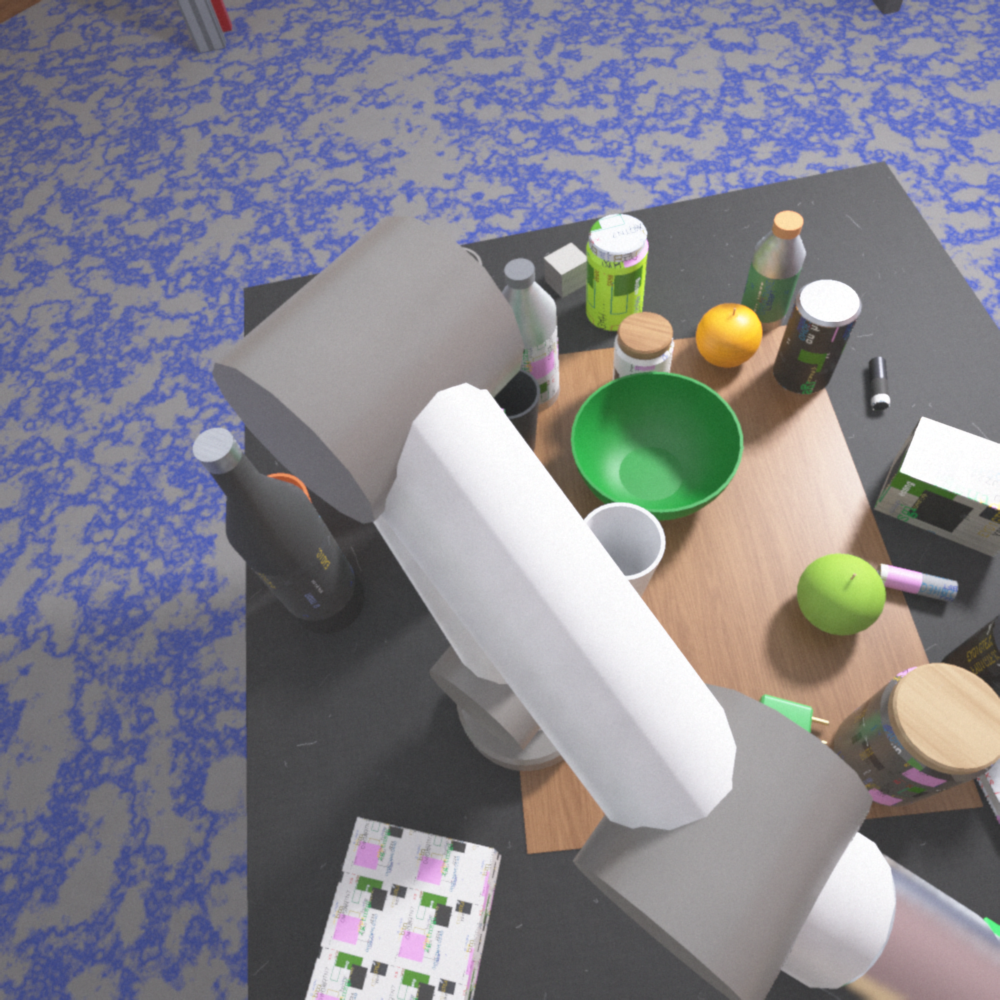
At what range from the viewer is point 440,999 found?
58.1 centimetres

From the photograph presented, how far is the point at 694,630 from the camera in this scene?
0.77 meters

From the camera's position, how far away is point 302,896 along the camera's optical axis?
0.68 meters

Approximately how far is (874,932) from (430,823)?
1.443ft

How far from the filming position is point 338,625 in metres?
0.79

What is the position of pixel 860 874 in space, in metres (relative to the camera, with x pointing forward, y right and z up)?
(0.350, 0.165, -0.171)

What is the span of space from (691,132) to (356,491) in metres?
2.31

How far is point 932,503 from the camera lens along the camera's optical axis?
0.76 meters

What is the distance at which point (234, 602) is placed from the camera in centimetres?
164.5

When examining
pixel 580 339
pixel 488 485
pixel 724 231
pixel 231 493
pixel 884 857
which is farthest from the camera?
pixel 724 231

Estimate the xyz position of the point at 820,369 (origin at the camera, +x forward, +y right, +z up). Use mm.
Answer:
(851, 356, 145)

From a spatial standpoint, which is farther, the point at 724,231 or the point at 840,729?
the point at 724,231

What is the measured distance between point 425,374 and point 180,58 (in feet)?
10.03

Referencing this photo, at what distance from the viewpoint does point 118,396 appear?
196.7 centimetres

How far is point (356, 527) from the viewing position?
0.86 m

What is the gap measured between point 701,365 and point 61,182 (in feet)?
7.82

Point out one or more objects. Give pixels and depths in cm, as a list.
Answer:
- bottle [775,271]: 86.4 cm
